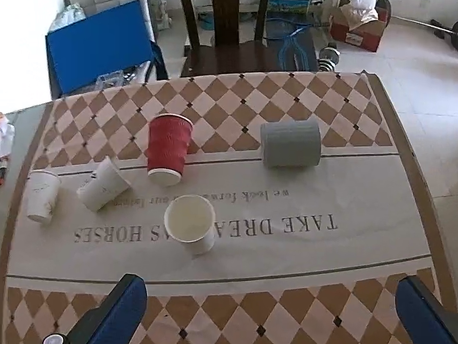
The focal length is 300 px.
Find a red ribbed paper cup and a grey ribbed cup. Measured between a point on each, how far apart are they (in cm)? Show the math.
Red ribbed paper cup: pixel (168, 138), depth ≈ 50.9 cm
Grey ribbed cup: pixel (287, 142), depth ≈ 51.5 cm
Gap in the image plane ≈ 21.1 cm
Depth gap = 51.5 − 50.9 = 0.6 cm
Distance = √(gap in the image plane² + depth gap²) = √(21.1² + 0.6²) = 21.1 cm
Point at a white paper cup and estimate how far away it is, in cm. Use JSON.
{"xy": [189, 217], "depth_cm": 43.0}
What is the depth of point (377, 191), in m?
0.564
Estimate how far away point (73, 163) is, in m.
0.557
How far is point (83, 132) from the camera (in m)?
0.599
